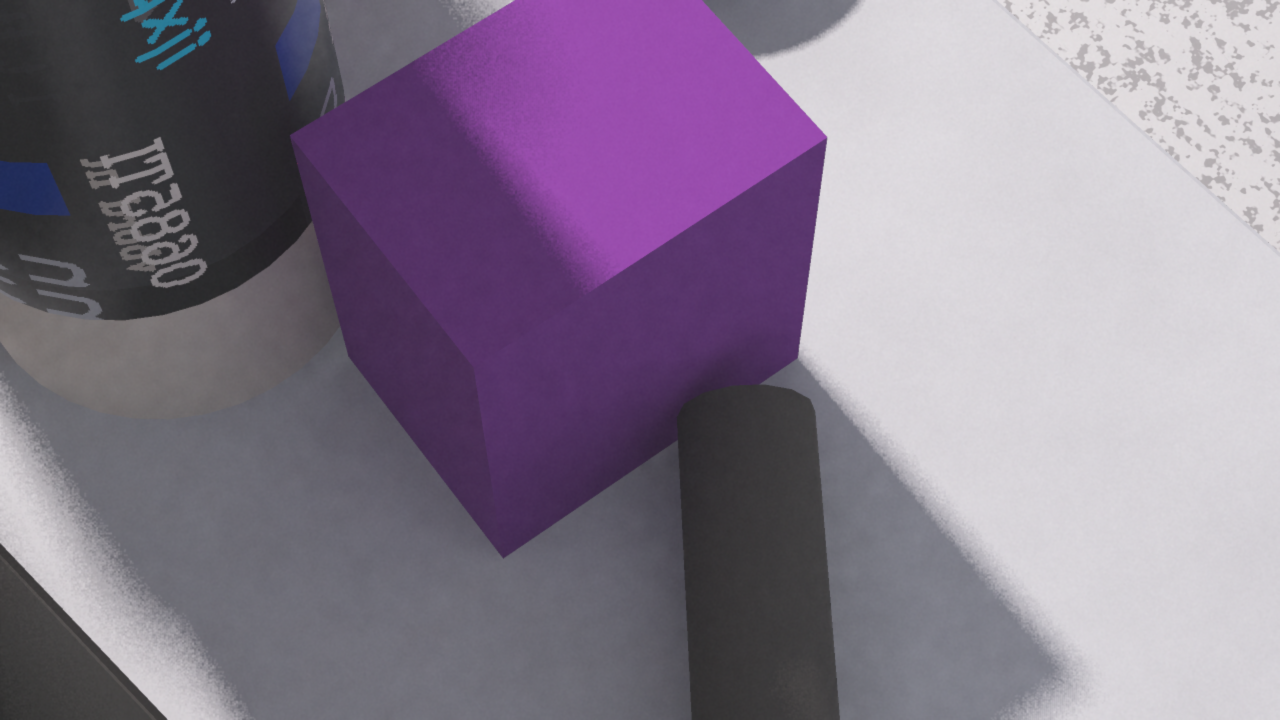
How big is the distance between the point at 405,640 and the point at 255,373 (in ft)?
0.188

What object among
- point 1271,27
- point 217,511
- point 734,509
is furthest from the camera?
point 1271,27

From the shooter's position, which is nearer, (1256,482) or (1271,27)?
(1256,482)

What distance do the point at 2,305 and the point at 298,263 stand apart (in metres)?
0.052

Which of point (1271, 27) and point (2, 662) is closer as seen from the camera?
point (2, 662)

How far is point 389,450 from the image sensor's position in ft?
1.362

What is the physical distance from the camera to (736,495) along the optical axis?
384 mm

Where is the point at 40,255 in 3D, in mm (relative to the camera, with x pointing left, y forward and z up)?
(97, 363, 17)

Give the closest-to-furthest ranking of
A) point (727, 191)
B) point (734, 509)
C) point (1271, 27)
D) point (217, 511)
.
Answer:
point (727, 191) < point (734, 509) < point (217, 511) < point (1271, 27)

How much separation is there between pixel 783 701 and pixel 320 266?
115 millimetres

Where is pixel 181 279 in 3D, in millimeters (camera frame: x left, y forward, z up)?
(77, 375, 13)

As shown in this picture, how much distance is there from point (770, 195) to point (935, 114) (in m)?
0.101

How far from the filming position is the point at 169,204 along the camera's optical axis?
0.354m

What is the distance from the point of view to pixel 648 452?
1.349 ft

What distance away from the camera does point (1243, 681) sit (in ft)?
1.295

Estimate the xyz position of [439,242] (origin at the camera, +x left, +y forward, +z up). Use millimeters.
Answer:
(31, 345, 18)

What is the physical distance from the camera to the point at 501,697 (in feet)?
1.292

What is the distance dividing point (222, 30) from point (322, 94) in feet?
0.153

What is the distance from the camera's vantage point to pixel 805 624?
0.375 m

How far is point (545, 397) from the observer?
362mm

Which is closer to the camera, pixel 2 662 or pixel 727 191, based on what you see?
pixel 727 191

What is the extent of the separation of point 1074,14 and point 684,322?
3.253 feet

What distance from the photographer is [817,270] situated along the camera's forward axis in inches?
17.00
